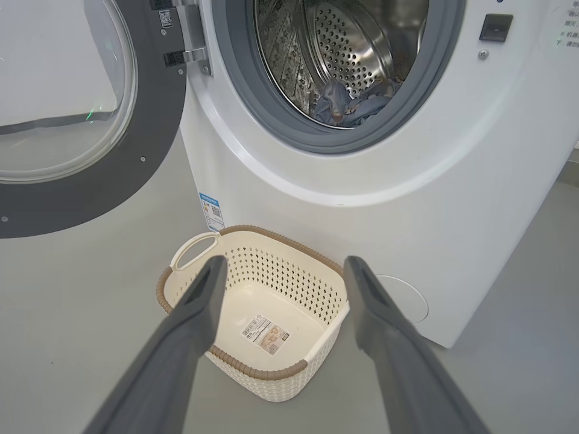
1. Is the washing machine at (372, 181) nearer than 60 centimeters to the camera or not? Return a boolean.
true
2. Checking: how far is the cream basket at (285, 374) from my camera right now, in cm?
32.0 centimeters
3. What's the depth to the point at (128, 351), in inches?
19.4 inches
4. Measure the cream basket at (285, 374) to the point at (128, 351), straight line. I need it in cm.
32.7 centimeters
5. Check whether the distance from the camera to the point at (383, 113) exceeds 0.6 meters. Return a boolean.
false
